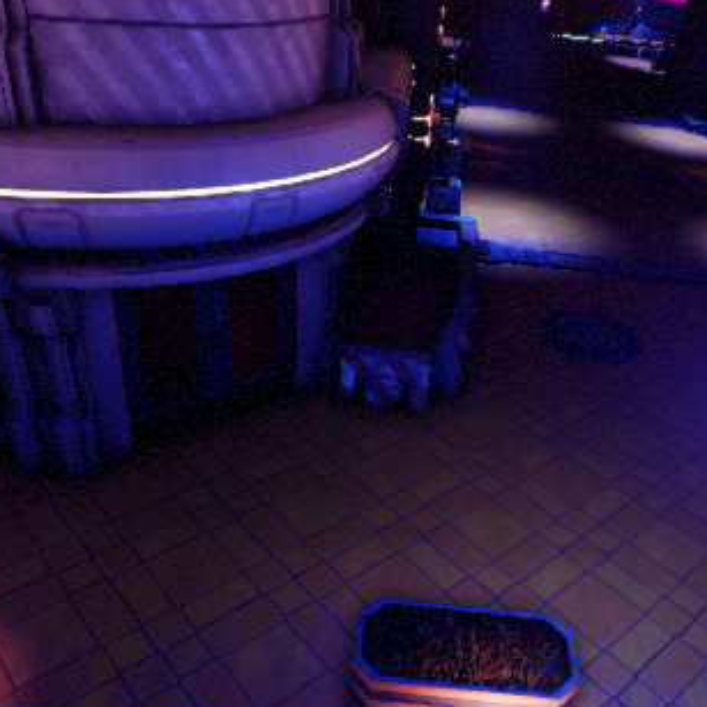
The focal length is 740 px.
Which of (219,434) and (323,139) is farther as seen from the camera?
(219,434)

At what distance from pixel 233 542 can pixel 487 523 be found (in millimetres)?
3419

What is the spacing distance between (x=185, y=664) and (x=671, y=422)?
29.0 feet

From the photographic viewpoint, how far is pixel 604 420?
484 inches

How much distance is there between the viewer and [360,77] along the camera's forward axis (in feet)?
36.2

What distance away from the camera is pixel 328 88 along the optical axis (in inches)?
409

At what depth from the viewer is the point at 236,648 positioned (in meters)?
8.11

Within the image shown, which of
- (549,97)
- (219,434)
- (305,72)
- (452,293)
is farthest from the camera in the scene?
(549,97)

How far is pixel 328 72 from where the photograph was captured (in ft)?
33.7

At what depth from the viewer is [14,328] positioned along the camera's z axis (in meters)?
9.53

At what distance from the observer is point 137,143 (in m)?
8.00

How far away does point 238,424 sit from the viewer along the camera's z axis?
38.4 ft

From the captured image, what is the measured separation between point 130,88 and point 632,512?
8468mm

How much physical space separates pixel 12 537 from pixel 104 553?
1.19 metres

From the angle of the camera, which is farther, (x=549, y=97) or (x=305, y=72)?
(x=549, y=97)

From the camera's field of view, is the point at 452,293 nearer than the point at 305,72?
No

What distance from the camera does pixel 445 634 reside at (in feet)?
24.1

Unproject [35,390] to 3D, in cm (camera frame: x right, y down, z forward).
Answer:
(-415, 54, 1017)

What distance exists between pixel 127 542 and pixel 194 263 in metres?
3.61

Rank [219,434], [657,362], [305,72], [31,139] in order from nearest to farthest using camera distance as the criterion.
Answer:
[31,139], [305,72], [219,434], [657,362]

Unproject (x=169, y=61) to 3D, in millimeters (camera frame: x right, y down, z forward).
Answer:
(-1934, -3108, 8383)

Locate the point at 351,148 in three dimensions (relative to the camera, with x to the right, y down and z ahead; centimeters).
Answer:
(2, -251, 942)

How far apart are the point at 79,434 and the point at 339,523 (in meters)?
3.69
